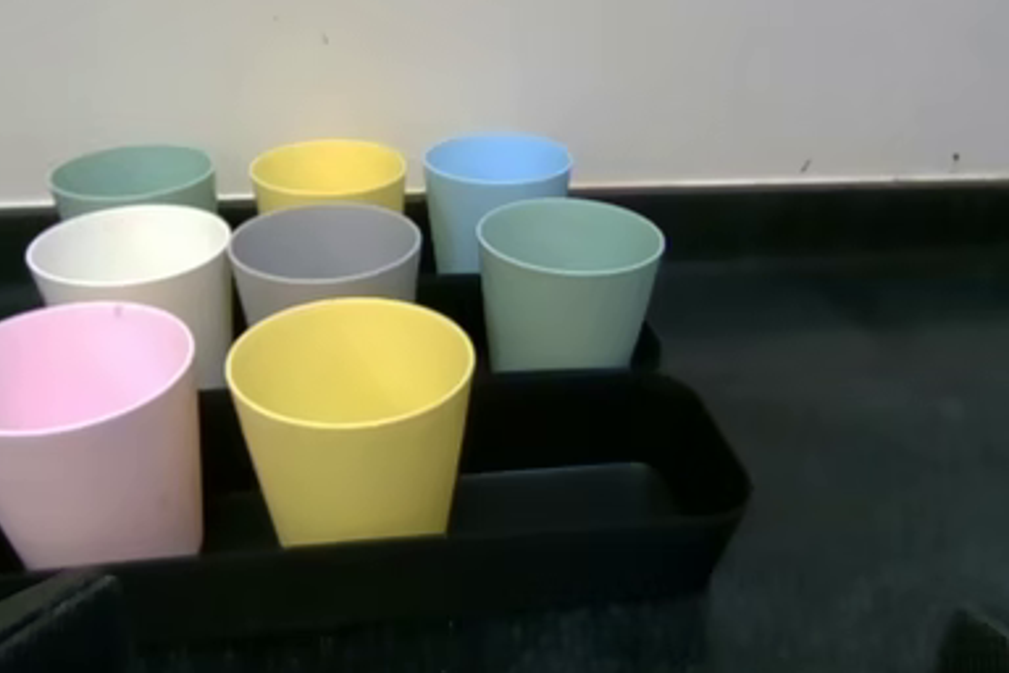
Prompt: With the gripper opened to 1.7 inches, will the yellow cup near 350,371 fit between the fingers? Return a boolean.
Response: False

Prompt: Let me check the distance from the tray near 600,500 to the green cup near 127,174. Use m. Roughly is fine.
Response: About 0.29 metres.

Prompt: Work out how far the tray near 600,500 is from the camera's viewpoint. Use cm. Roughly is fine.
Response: 34 centimetres, roughly.

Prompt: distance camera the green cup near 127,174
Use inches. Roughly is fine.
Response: About 17 inches.

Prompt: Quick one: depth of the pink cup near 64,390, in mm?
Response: That's 280 millimetres.

